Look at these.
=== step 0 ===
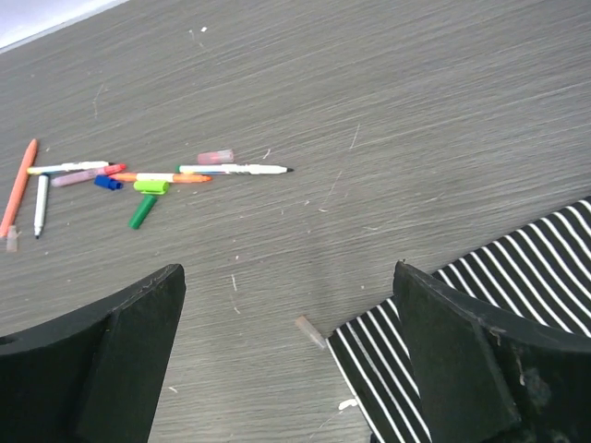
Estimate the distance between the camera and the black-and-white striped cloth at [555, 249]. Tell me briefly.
272 millimetres or so.
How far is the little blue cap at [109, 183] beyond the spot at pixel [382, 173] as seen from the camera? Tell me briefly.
Close to 79 millimetres.
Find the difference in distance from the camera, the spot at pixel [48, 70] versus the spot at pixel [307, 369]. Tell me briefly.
218 millimetres behind.
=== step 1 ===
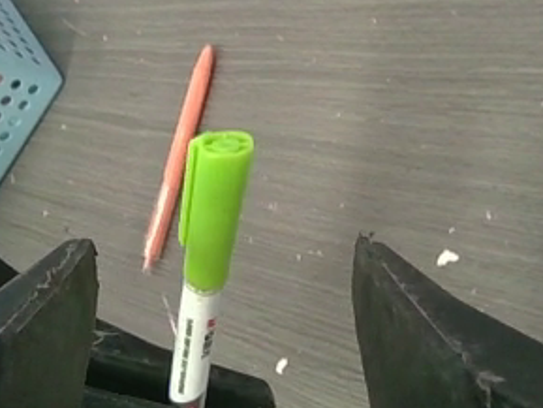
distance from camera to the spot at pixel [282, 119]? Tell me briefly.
Estimated at 416 millimetres.
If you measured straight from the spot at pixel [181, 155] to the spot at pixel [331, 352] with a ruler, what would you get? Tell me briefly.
Best guess: 153 millimetres.
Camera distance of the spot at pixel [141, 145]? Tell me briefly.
Looks like 484 millimetres.
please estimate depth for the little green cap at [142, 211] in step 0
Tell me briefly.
396 millimetres.
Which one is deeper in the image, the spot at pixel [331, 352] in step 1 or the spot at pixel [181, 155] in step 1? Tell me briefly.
The spot at pixel [181, 155] in step 1, it's more distant.
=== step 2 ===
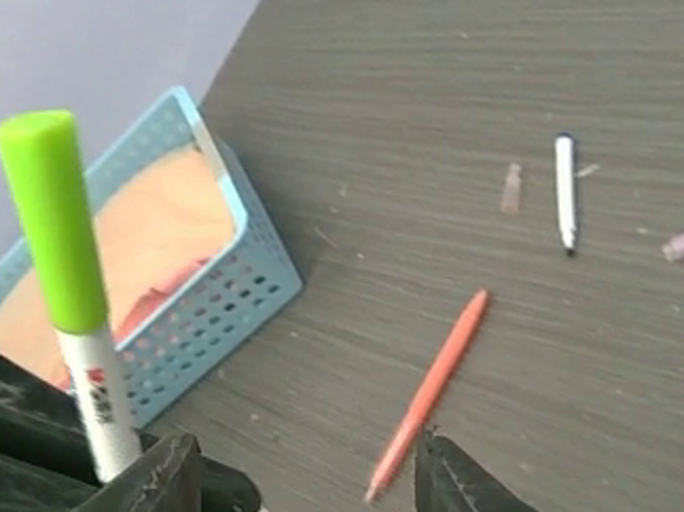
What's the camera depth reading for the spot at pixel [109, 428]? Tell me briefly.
Approximately 166 millimetres.
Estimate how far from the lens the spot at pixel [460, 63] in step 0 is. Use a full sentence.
The spot at pixel [460, 63] in step 0 sits about 347 millimetres away.
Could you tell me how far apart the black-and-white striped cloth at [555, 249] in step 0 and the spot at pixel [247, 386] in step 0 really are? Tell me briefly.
Estimated: 274 millimetres.
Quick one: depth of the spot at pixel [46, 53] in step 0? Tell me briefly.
I'd estimate 540 millimetres.
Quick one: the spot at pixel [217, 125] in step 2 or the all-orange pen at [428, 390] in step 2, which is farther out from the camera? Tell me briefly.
It's the spot at pixel [217, 125] in step 2.
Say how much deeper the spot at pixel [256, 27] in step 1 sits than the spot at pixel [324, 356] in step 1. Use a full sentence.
The spot at pixel [256, 27] in step 1 is farther by 60 millimetres.
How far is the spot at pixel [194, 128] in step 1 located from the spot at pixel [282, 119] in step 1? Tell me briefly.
About 64 millimetres, straight-line.
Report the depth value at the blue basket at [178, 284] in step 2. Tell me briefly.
Somewhere near 557 millimetres.
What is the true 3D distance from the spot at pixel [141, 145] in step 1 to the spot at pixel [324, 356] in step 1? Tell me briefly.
roughly 192 millimetres
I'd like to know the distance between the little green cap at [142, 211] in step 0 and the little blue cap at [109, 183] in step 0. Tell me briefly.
Close to 63 millimetres.
